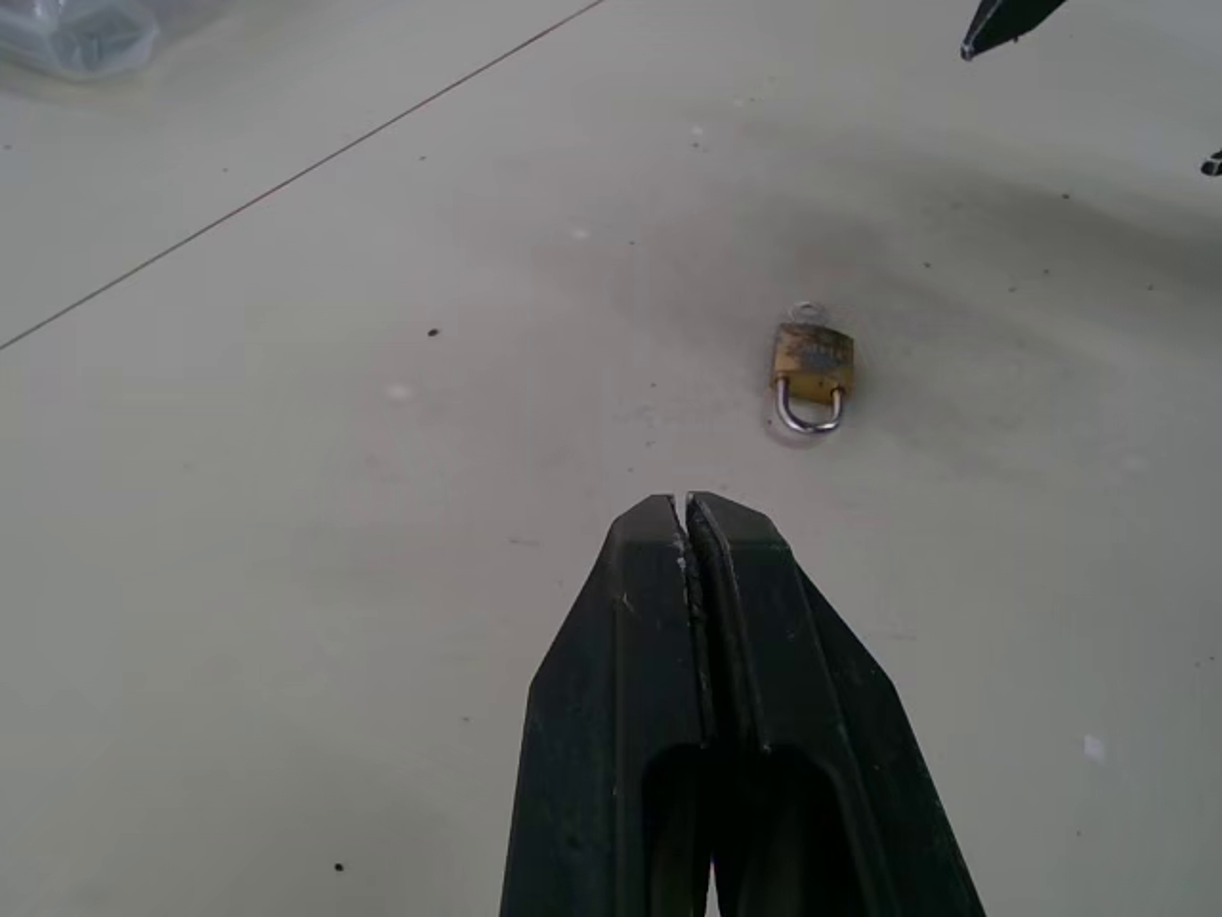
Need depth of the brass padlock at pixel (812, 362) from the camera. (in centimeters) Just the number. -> 21.8
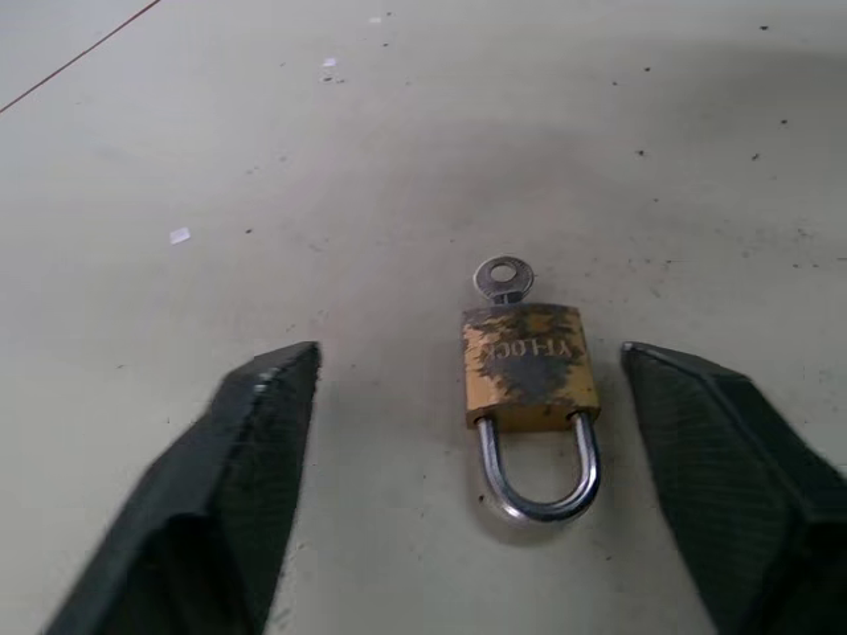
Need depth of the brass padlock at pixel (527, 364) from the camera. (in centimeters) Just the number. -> 9.4
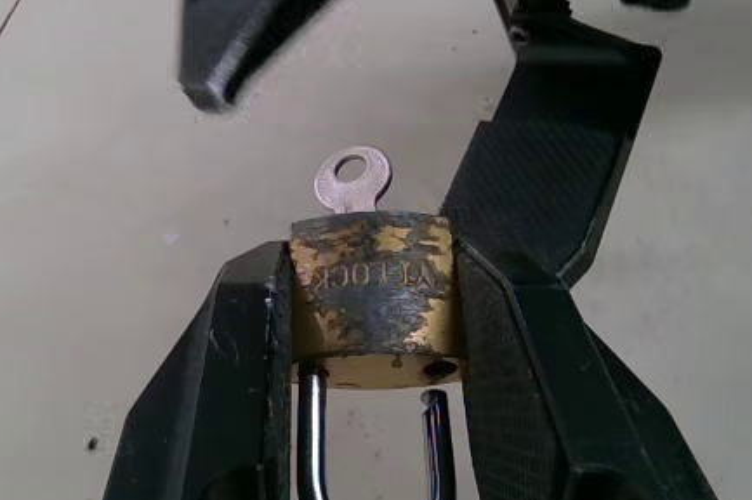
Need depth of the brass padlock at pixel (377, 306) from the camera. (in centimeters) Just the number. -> 8.9
